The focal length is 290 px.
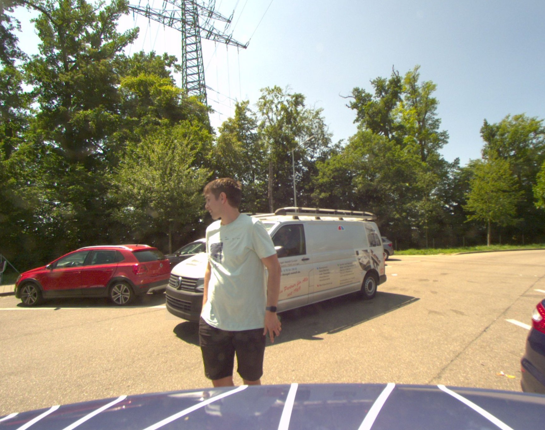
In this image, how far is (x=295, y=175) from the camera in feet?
101

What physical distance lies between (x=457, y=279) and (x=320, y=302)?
23.2 ft

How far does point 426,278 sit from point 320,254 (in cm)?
703

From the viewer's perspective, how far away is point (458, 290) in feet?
24.8

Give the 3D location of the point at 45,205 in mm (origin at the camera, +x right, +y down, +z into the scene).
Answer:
(-15631, -532, 21533)

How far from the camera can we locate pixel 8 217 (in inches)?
515

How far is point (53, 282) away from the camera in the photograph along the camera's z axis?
7.35m

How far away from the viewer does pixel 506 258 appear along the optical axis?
16.5 metres

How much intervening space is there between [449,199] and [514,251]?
13.6 m

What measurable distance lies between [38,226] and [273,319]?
23.6m

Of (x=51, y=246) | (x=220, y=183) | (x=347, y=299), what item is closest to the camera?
(x=347, y=299)

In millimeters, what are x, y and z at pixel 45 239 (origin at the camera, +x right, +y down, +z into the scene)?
(-14623, 1718, 19932)

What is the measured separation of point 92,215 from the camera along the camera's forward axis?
68.4 feet

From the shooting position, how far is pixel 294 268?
4997mm

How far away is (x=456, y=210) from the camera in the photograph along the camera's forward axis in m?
33.0

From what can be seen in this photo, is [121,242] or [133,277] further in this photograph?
[121,242]

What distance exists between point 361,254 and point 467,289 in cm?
408

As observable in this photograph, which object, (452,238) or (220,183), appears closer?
(220,183)

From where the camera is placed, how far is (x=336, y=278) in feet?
18.5

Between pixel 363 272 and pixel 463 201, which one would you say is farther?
pixel 463 201

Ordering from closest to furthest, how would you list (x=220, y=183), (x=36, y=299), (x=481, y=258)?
(x=36, y=299), (x=481, y=258), (x=220, y=183)

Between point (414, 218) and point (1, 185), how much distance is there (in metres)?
29.3

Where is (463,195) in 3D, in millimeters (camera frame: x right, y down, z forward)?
(22769, -2285, 32261)
